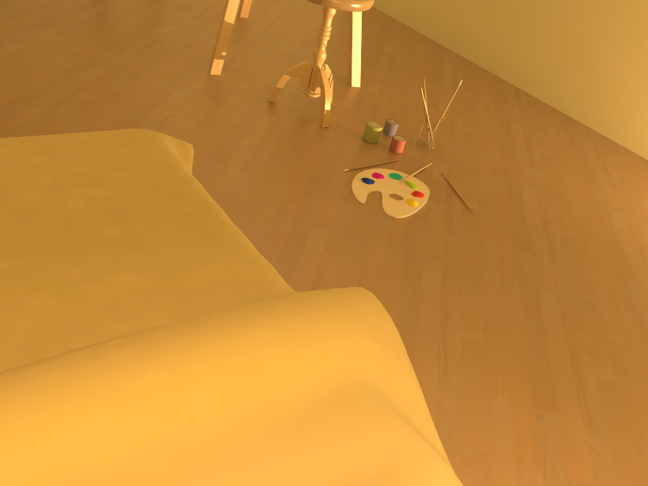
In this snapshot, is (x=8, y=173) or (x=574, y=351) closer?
(x=8, y=173)

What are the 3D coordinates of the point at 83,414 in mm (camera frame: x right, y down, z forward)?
(-296, 211, 793)

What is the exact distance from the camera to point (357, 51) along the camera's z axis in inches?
130

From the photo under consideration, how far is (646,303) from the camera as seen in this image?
2.22 metres

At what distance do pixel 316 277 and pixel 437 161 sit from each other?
113 cm

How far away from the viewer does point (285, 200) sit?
226cm

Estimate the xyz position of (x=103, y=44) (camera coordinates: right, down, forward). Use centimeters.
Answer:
(-106, -95, 309)

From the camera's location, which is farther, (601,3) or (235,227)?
(601,3)

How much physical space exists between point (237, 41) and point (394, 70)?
2.99 ft

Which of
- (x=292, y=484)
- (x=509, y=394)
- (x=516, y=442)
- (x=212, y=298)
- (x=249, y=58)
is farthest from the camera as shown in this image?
(x=249, y=58)

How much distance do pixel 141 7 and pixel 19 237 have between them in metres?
2.94

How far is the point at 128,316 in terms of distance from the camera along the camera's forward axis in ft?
3.34

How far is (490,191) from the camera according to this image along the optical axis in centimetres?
268

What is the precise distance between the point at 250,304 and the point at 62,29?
8.76 ft

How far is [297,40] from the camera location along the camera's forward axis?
12.5 ft

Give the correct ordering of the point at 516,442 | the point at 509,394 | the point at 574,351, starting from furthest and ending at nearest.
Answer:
the point at 574,351 > the point at 509,394 > the point at 516,442

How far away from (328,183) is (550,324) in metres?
0.94

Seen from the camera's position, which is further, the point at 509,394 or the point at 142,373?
the point at 509,394

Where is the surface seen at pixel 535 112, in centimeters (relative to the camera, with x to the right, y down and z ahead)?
(120, -74, 367)

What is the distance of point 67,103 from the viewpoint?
251cm

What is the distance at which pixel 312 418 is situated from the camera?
0.93 metres

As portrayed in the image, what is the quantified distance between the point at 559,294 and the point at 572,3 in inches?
86.8

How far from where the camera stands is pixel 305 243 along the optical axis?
6.77ft
